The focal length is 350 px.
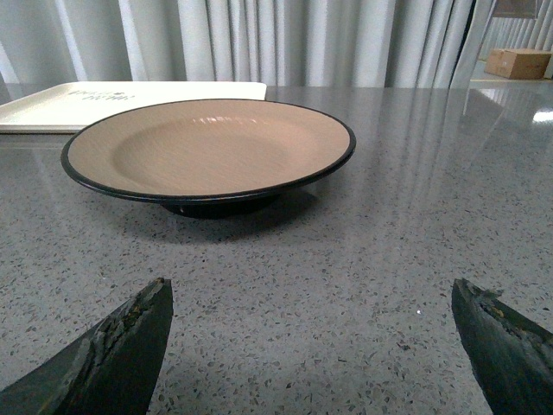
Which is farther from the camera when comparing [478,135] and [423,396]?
[478,135]

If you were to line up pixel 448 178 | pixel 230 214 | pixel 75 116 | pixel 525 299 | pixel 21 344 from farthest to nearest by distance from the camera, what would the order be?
1. pixel 75 116
2. pixel 448 178
3. pixel 230 214
4. pixel 525 299
5. pixel 21 344

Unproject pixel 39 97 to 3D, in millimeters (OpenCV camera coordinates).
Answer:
(-390, -188, 559)

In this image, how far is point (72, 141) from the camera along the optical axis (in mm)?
259

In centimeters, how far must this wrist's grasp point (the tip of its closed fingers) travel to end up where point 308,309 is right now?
8.5

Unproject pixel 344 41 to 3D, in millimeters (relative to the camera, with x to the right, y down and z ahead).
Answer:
(132, -332, 670)

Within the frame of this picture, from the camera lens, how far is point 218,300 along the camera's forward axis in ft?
0.608

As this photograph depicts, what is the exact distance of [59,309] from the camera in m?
0.180

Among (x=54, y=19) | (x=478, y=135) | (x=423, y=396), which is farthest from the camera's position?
(x=54, y=19)

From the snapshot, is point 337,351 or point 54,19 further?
point 54,19

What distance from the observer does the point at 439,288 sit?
0.194 metres

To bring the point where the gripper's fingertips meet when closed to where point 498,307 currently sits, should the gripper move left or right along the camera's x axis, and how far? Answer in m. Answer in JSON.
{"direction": "right", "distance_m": 0.047}

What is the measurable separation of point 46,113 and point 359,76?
0.557 m

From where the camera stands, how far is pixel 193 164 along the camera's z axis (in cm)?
30.3

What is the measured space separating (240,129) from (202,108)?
1.83 inches

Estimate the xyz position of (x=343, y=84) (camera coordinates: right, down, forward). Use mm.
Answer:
(137, -263, 707)

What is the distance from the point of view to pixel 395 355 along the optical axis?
0.512 feet

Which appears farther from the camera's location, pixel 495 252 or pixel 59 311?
pixel 495 252

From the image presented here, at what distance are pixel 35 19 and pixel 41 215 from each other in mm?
635

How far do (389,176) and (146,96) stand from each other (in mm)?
458

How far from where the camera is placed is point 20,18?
25.99 inches

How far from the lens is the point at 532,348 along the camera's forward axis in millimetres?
71

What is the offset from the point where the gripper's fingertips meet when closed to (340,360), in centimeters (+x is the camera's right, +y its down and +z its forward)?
(2.1, 4.4, 5.4)

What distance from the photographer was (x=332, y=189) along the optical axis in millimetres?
298

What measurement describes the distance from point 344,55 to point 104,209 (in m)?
0.582

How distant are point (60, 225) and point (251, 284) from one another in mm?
157

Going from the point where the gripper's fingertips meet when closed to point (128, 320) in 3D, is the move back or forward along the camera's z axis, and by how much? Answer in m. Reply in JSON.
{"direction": "back", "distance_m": 0.023}
